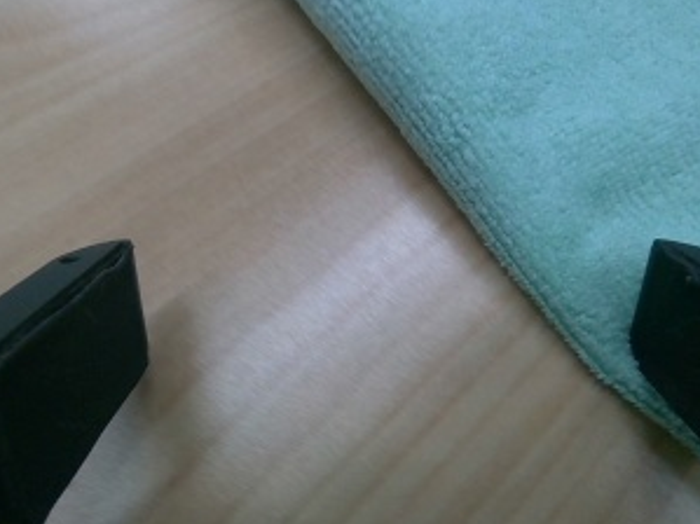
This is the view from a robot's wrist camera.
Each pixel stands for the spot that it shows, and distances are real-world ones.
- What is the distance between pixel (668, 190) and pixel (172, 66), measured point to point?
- ~116 millimetres
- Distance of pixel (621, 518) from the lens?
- ~89 millimetres
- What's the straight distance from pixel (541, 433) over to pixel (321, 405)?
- ~42 millimetres
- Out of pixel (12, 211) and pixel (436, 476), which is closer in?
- Pixel (436, 476)
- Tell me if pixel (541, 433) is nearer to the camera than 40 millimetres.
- No
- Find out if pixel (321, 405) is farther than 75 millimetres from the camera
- Yes
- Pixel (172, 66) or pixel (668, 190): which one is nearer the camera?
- Pixel (668, 190)
